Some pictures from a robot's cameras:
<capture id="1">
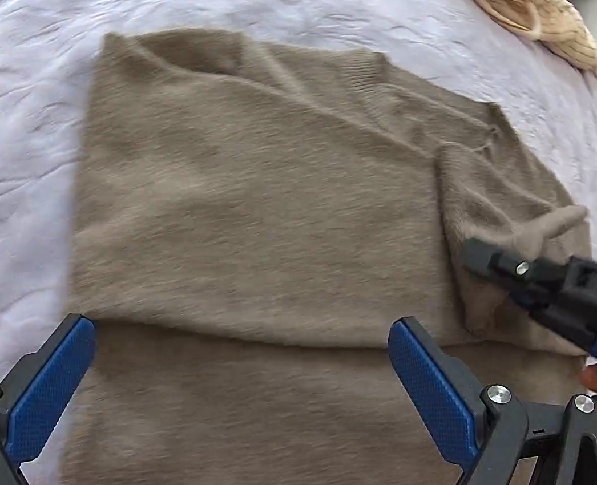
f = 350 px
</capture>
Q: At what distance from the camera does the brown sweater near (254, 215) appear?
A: 16.2 centimeters
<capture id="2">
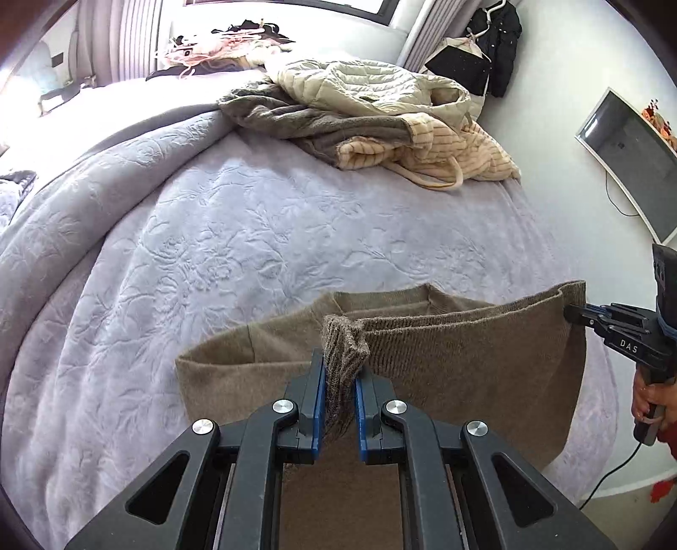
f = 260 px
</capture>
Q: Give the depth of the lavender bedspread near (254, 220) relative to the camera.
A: 35.5 centimeters
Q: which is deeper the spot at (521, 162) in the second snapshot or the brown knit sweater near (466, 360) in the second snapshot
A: The spot at (521, 162) in the second snapshot
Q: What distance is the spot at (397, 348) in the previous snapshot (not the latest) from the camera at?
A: 11.1 centimeters
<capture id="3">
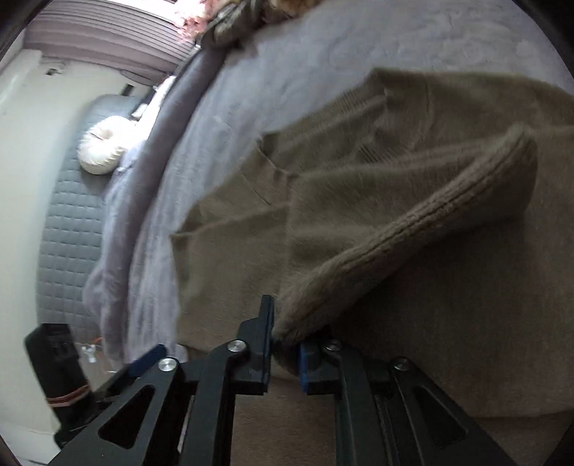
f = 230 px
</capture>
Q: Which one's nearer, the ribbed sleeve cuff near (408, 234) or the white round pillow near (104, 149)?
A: The ribbed sleeve cuff
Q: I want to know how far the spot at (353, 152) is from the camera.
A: 13.1 centimeters
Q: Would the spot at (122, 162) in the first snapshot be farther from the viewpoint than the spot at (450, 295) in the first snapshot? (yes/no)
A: No
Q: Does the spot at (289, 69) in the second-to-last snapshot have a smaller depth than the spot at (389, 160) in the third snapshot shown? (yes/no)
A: No
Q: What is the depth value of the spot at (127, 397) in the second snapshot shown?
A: 19.3 centimeters
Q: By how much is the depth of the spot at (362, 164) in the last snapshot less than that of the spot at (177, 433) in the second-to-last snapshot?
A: 7.3 centimeters
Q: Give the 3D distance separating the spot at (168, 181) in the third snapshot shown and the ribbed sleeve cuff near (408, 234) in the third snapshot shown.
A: 42.4 centimeters
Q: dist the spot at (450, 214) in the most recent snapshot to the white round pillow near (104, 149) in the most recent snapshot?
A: 137.4 centimeters
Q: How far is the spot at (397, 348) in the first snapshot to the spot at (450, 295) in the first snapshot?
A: 10.3 centimeters
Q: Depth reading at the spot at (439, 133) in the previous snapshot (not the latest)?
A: 48.0 centimeters
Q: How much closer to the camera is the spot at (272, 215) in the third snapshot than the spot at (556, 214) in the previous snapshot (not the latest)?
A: 94.7 centimeters
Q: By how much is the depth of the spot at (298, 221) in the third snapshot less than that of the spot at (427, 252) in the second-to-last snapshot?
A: 26.1 centimeters
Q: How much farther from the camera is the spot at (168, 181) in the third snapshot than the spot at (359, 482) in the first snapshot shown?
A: 23.6 centimeters
